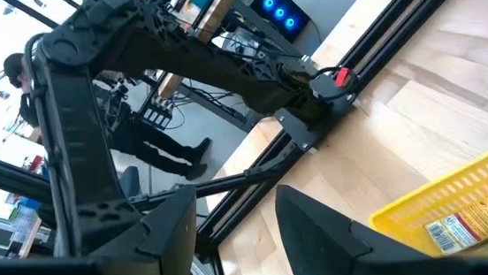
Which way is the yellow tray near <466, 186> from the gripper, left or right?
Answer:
Right.
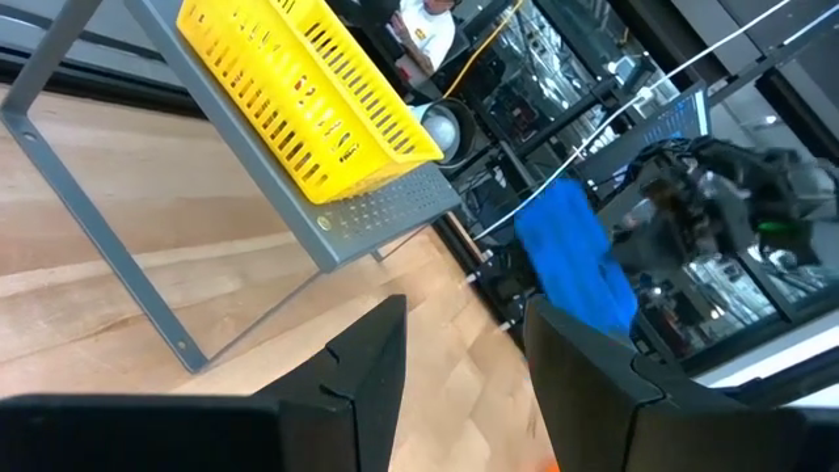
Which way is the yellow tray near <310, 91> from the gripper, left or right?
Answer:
Left.
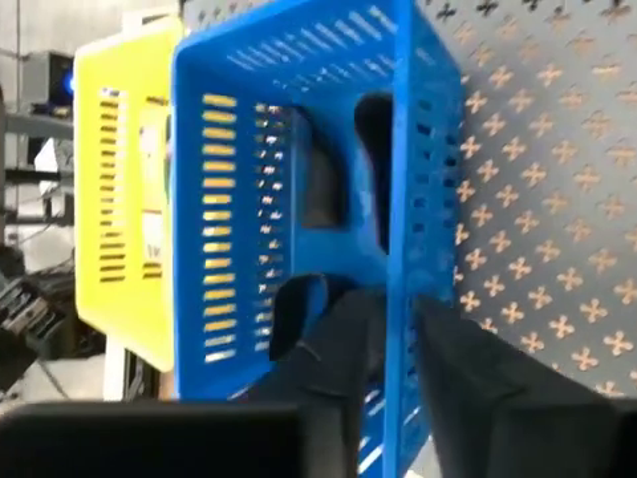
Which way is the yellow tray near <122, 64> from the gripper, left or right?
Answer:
Left.
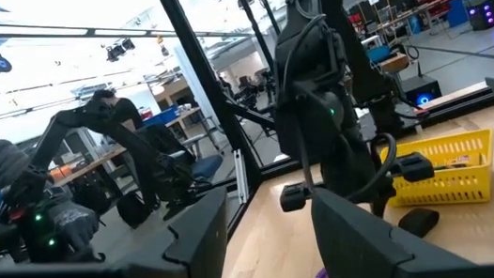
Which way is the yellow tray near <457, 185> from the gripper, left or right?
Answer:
Right.
